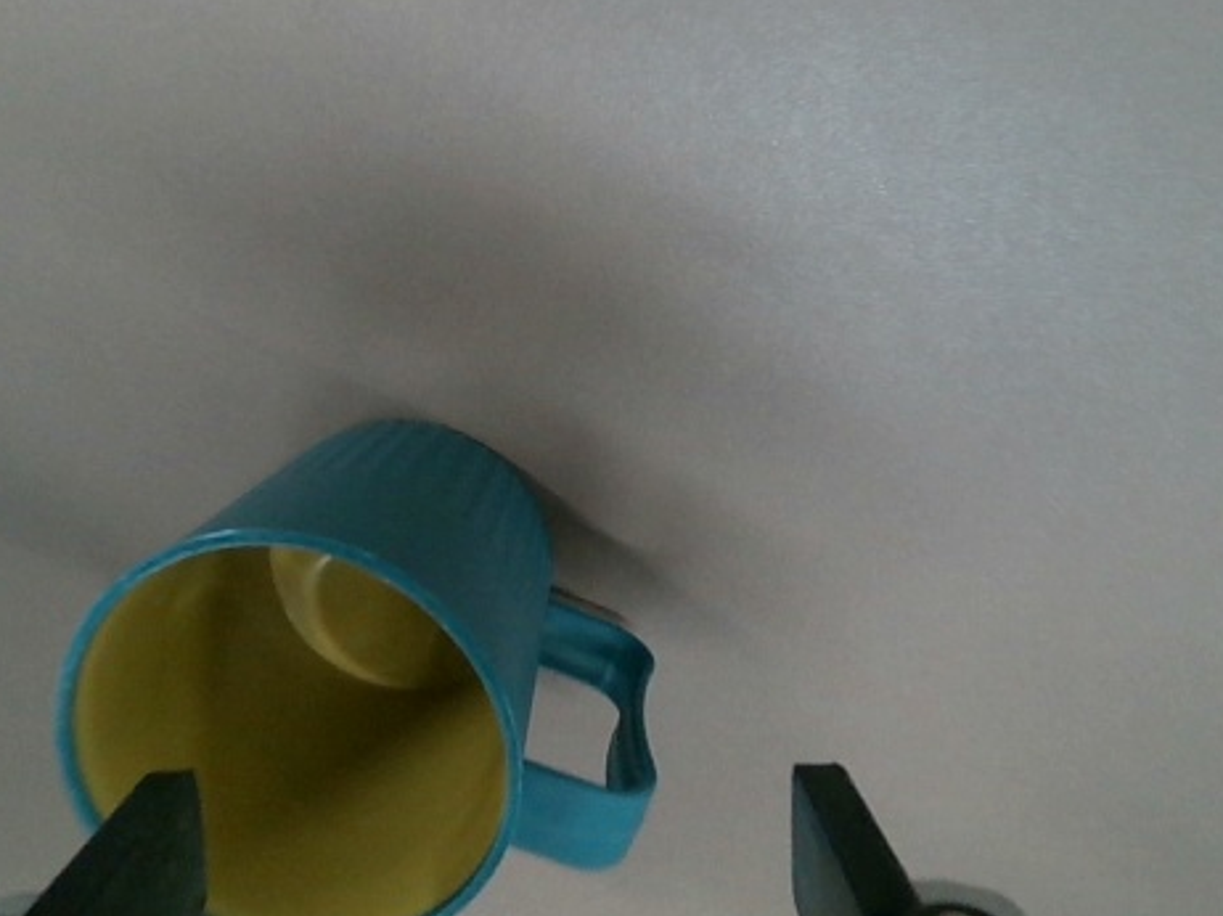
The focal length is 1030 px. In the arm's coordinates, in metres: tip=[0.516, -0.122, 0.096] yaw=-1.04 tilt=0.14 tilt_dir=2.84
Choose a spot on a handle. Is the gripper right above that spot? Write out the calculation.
Handle: at (578, 822)
Going straight down, the gripper lands at: (506, 757)
Error right in the image ≈ 0.010 m
Error up in the image ≈ -0.026 m
Image right, in the arm's axes = (cos(yaw), sin(yaw)) = (cos(-1.04), sin(-1.04)) = (0.506, -0.862)
Image up, in the arm's axes = (-sin(yaw), cos(yaw)) = (0.862, 0.506)
Move = error right · image right + error up · image up = 0.010 · (0.506, -0.862) + (-0.026) · (0.862, 0.506) = (-0.017, -0.022) m
New position = tip + move = (0.516, -0.122) + (-0.017, -0.022) = (0.499, -0.144) m
Length of the move = √((-0.017)² + (-0.022)²) = 0.028 m
Lined up (within 0.02 m)? 0.028 ≥ 0.02, so no
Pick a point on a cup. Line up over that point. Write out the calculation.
Cup: at (332, 649)
Going straight down, the gripper lands at: (506, 757)
Error right in the image ≈ -0.058 m
Error up in the image ≈ -0.023 m, ignoring height (the point only appears above the landing spot because of the viewpoint)
Image right, in the arm's axes = (cos(yaw), sin(yaw)) = (cos(-1.04), sin(-1.04)) = (0.506, -0.862)
Image up, in the arm's axes = (-sin(yaw), cos(yaw)) = (0.862, 0.506)
Move = error right · image right + error up · image up = -0.058 · (0.506, -0.862) + (-0.023) · (0.862, 0.506) = (-0.049, 0.038) m
New position = tip + move = (0.516, -0.122) + (-0.049, 0.038) = (0.467, -0.084) m
Length of the move = √((-0.049)² + 0.038²) = 0.062 m
Lined up to begin with (within 0.02 m)? 0.062 ≥ 0.02, so no
